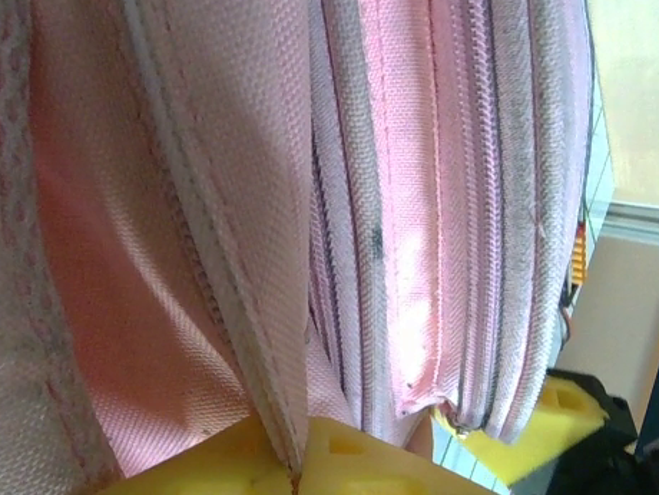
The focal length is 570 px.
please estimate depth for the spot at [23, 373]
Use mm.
Roughly 69 mm.
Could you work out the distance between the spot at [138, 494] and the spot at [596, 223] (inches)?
That's roughly 33.7 in.
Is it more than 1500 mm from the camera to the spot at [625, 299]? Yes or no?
no
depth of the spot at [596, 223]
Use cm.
82.2 cm from the camera.
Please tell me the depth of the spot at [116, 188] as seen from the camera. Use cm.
Roughly 8.2 cm.
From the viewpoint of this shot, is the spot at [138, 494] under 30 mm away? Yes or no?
no
